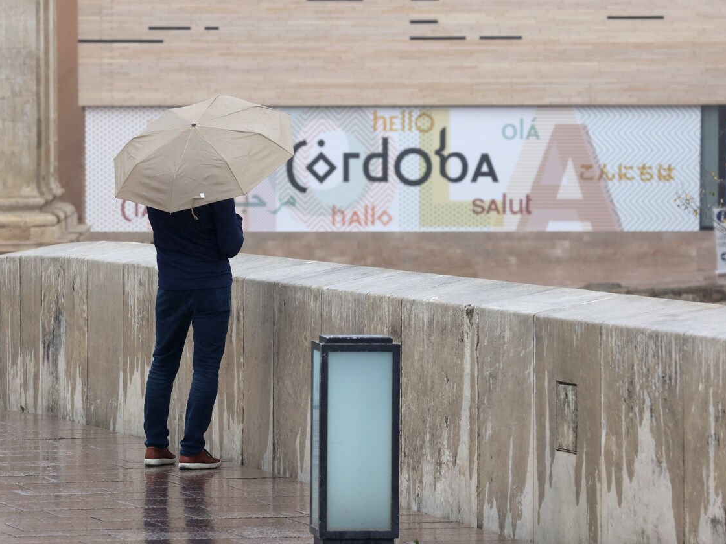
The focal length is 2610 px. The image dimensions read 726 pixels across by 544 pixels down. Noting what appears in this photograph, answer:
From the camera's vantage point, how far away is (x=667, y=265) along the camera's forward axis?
5355cm

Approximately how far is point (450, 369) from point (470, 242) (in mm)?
43135

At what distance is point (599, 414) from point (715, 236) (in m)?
42.4

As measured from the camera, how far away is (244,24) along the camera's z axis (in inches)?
2040

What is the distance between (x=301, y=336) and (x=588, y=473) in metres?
3.24

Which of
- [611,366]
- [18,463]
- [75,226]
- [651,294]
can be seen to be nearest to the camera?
[611,366]

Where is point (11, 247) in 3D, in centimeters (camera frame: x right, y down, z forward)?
(-335, -24, 2480)

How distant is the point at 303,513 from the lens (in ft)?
35.5

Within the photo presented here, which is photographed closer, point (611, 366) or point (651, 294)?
point (611, 366)

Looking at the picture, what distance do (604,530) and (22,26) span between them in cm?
1712

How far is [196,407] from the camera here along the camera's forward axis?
12037 millimetres

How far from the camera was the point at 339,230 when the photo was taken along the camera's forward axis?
53.0 m

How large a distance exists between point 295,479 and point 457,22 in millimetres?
40269

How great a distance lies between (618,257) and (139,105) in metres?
10.3

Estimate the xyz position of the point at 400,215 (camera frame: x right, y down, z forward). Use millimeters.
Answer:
(778, -1150, 53502)

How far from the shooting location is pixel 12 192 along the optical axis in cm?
2583

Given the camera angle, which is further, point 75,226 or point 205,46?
point 205,46

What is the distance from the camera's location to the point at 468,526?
33.9 feet

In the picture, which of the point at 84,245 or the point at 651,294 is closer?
the point at 84,245

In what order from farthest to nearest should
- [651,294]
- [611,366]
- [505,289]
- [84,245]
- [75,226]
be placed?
1. [651,294]
2. [75,226]
3. [84,245]
4. [505,289]
5. [611,366]

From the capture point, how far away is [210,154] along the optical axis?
11.6m

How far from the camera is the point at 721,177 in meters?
53.6

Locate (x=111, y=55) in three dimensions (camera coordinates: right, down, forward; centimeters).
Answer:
(-499, -429, 5161)
